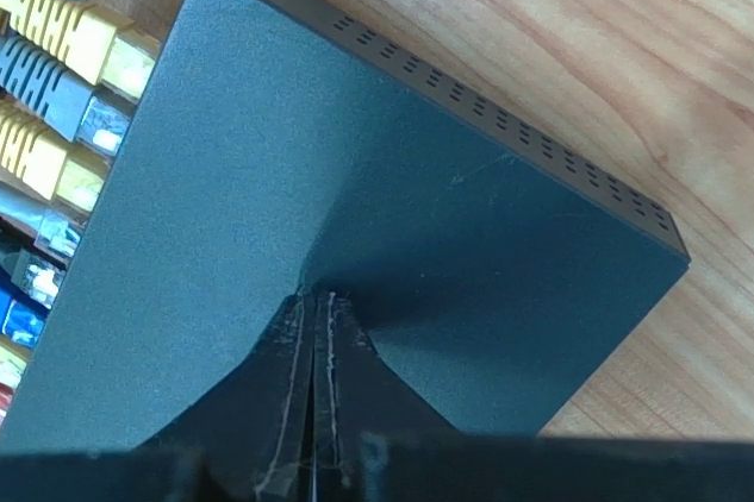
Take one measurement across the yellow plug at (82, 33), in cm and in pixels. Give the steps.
Actual size ≈ 1.4 cm
Edges: (69, 67), (95, 3)
Apparent size = √((95 − 69)² + (67 − 3)²) = 69 px
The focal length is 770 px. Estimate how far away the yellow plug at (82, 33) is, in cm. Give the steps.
Depth = focal length × actual size / apparent size = 770 × 1.4 / 69 = 15.6 cm
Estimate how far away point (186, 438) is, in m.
0.083
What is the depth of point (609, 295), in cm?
13.6
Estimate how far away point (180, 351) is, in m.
0.163
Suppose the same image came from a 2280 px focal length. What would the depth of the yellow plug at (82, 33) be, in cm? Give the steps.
Depth = focal length × actual size / apparent size = 2280 × 1.4 / 69 = 46.3 cm
